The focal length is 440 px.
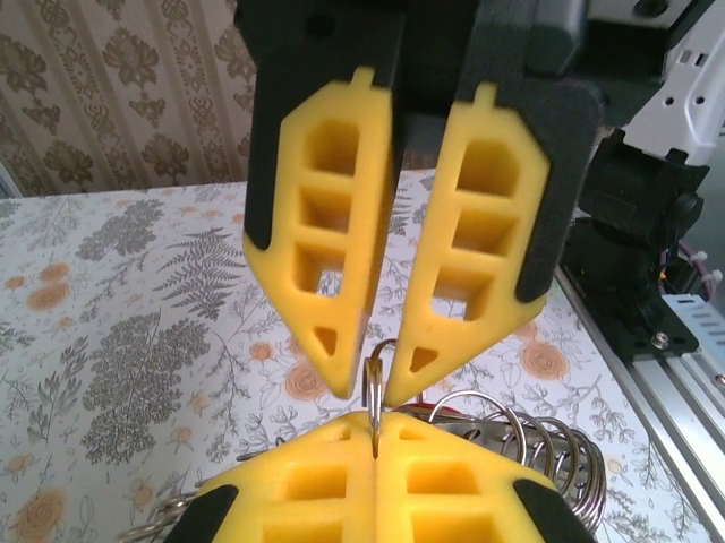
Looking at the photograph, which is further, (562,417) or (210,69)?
(210,69)

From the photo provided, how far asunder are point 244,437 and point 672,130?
39.4 cm

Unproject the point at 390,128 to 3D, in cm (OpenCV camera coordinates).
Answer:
(0.5, -2.7, 8.4)

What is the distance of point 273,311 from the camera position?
1.429ft

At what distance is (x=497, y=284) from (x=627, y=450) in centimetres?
31.6

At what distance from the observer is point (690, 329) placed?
39.2 centimetres

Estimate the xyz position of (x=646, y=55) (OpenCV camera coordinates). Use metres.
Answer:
(0.062, -0.048, 0.097)

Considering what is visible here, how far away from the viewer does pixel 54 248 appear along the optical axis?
1.723 ft

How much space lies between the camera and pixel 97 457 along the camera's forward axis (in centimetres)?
32.7

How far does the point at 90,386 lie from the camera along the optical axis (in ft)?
1.230

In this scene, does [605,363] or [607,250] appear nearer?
[605,363]

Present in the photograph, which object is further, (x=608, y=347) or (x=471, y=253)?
(x=608, y=347)

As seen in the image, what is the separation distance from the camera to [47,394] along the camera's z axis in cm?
37.0

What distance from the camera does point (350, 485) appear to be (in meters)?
0.064

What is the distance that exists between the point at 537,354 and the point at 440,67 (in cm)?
34.6

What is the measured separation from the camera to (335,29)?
0.085 m

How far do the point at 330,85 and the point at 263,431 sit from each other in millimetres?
310

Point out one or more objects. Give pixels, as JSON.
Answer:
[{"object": "keyring", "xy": [543, 445]}]
